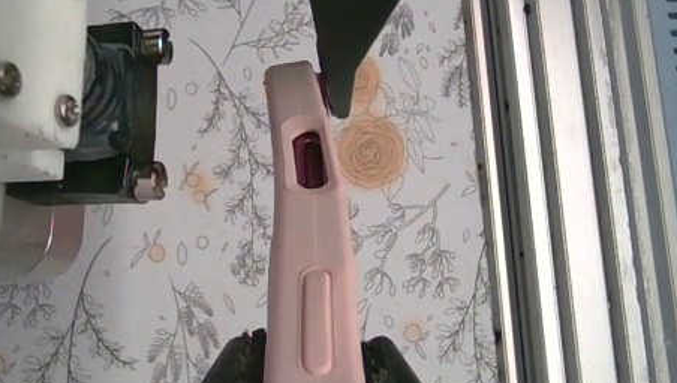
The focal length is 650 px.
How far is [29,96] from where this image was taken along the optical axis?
64mm

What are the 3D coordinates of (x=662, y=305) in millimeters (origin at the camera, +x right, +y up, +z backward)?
(176, -61, -369)

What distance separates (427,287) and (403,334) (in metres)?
0.027

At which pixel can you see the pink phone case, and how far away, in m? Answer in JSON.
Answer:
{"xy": [312, 231], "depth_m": 0.097}

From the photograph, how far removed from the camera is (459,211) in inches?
13.96

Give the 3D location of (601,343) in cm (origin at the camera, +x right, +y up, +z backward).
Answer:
(13.9, -8.0, -36.1)

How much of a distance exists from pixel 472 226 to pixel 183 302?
6.15 inches

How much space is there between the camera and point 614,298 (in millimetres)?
368

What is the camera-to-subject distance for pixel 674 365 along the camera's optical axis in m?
0.367

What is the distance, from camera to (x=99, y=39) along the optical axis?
85mm

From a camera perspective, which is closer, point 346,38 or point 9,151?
point 9,151

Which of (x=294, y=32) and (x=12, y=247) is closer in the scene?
(x=12, y=247)

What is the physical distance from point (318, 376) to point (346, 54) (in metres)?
0.087

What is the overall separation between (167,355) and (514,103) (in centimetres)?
22.8

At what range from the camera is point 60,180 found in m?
0.080

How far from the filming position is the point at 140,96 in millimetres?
86

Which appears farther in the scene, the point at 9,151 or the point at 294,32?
the point at 294,32

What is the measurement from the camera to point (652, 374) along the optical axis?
14.31 inches
